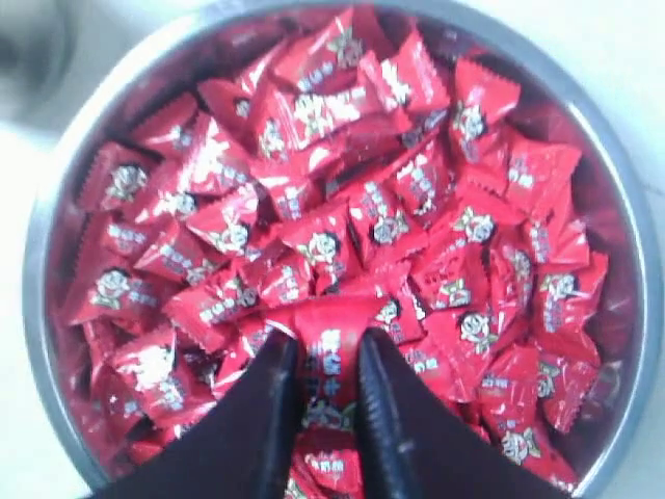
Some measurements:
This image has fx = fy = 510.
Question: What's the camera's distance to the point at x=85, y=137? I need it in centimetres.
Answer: 18.4

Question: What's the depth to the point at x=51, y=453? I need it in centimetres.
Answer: 24.5

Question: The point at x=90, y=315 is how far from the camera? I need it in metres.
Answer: 0.196

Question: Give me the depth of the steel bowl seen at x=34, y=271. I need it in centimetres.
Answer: 19.2

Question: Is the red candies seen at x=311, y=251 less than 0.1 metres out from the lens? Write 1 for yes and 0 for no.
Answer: 0

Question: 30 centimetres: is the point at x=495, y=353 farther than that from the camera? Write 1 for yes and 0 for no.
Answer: 0

